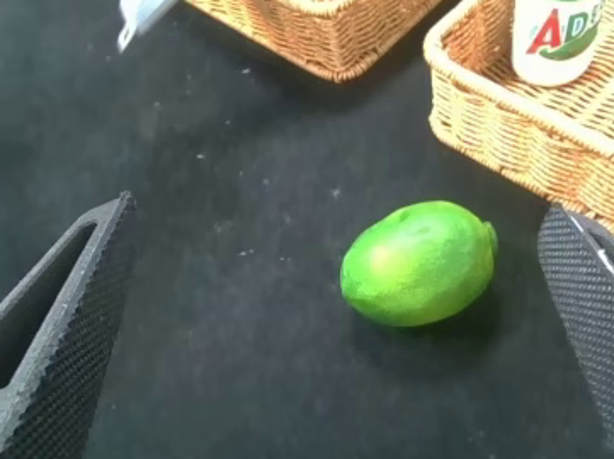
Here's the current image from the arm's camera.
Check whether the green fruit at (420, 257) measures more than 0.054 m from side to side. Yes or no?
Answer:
yes
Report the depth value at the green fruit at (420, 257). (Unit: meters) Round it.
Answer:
approximately 0.27 m
